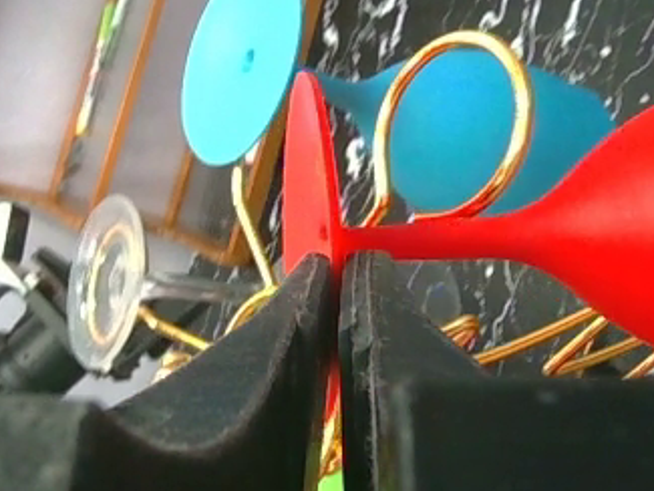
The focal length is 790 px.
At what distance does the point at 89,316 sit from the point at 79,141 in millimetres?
531

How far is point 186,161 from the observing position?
920 mm

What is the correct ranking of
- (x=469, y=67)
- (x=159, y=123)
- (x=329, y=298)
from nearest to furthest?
(x=329, y=298), (x=469, y=67), (x=159, y=123)

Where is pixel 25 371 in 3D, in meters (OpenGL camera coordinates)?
(-0.201, -0.083, -0.553)

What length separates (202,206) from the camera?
2.984 feet

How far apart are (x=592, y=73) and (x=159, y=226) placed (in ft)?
1.693

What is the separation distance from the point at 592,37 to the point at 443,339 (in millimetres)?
480

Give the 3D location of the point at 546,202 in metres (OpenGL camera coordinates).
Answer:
(0.052, 0.010, -0.183)

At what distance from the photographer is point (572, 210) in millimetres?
178

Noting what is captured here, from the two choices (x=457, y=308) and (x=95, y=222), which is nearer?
(x=95, y=222)

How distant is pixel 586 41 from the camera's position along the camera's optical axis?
0.524m

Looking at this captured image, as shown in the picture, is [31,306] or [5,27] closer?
[31,306]

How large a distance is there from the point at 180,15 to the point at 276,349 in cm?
85.2

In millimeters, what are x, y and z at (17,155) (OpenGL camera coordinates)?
(-318, 93, -831)

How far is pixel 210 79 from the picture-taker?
0.290 meters

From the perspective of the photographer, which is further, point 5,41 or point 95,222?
point 5,41

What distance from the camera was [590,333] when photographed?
482 millimetres

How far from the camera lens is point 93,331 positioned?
33.0cm

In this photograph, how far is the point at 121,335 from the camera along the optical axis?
309 mm

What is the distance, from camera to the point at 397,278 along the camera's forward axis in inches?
4.93

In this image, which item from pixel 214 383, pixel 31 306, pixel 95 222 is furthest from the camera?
pixel 31 306

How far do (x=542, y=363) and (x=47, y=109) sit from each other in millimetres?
580

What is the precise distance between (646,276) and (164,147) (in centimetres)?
78.9
